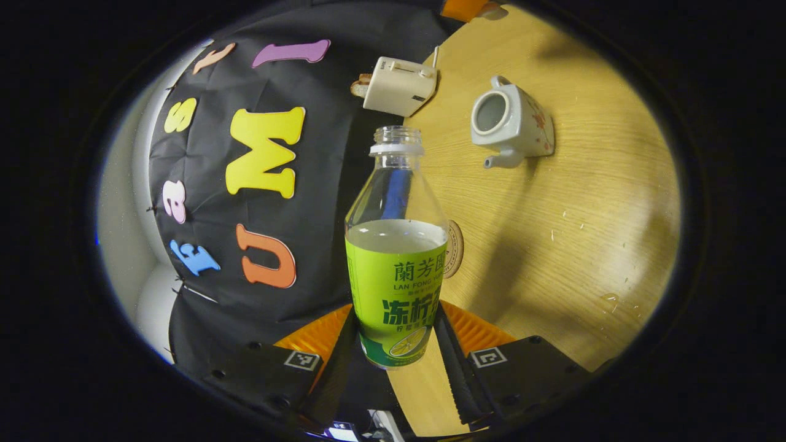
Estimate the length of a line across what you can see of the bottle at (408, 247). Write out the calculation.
Actual size ≈ 5.3 cm
Edges: (346, 247), (445, 247)
Size in the image = 445 − 346 = 99 px
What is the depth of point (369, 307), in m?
0.104
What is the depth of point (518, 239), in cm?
17.0
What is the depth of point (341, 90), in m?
0.460
